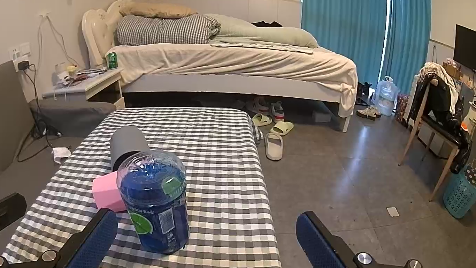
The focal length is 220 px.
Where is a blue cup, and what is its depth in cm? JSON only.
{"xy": [156, 201], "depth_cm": 19.3}
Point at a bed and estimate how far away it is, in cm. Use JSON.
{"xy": [225, 64], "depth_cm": 142.7}
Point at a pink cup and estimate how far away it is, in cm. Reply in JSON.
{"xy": [105, 191], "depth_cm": 26.2}
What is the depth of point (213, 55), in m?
1.416
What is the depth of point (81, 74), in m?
1.208
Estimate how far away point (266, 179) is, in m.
1.121
